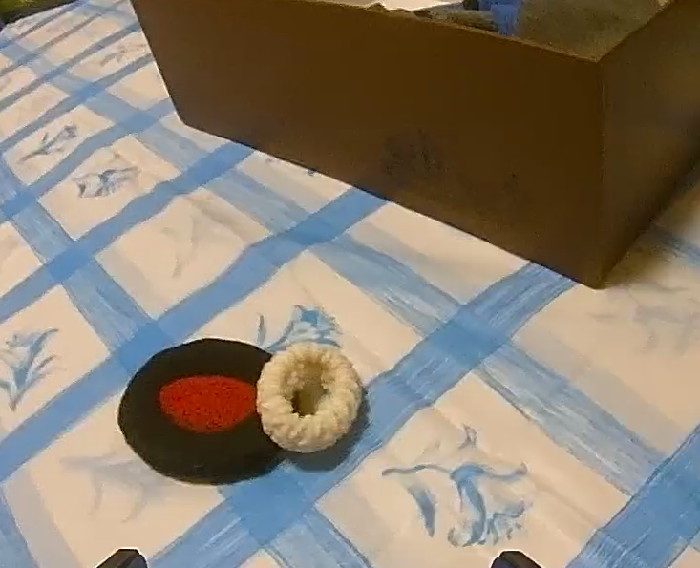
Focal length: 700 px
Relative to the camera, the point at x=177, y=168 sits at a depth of 47.3 centimeters.
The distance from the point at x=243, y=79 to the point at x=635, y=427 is 29.6 centimeters.
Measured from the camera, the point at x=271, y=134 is 44.0 centimeters away.
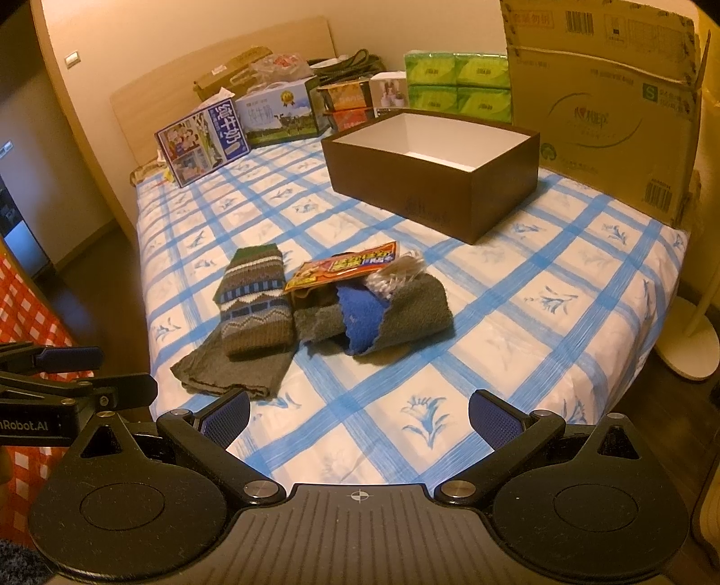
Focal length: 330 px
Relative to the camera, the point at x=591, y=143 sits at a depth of 47.2 centimeters.
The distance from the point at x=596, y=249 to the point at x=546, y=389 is 27.0 centimeters.
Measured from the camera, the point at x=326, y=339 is 40.1 centimeters away.
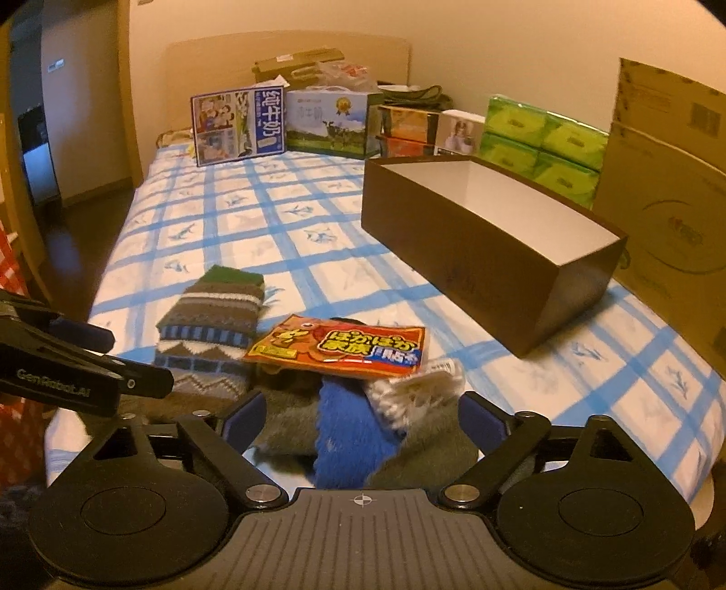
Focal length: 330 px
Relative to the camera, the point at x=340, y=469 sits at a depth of 20.1 centimeters.
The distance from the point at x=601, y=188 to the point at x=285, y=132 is 86.5 centimeters.
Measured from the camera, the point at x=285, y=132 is 91.8 centimeters away.
